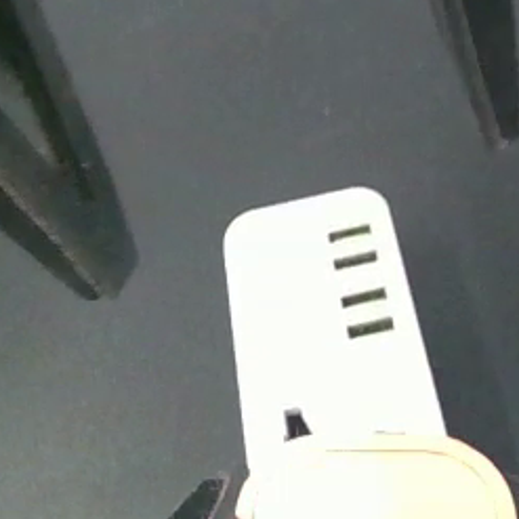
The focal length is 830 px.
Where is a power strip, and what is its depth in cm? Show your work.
Position in the image: (328, 347)
Opposite edges: (234, 340), (414, 308)
Span in pixels = sqrt((414 - 234)**2 + (340 - 308)**2) = 183 px
Actual span ~ 4.8 cm
Depth = focal length * actual span / span in pixels = 830 * 4.8 / 183 = 21.8 cm
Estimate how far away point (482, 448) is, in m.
0.22
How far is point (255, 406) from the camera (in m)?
0.21
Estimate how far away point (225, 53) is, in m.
0.33
